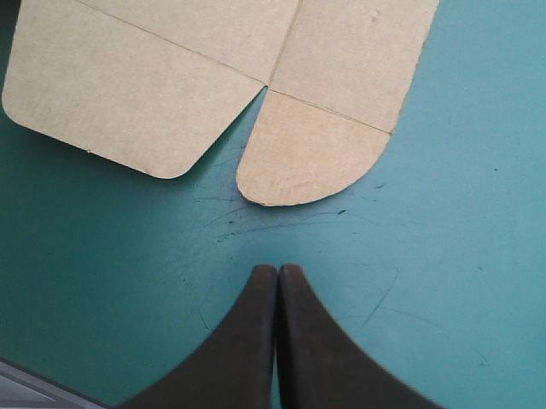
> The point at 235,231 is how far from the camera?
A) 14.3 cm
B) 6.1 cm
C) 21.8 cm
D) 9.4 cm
C
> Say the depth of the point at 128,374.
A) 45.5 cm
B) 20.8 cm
B
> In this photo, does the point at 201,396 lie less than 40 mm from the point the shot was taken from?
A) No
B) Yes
A
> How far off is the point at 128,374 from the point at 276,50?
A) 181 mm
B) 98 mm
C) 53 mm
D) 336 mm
A
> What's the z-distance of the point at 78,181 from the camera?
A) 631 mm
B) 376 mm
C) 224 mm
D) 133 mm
C
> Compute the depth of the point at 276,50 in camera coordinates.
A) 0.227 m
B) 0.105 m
A
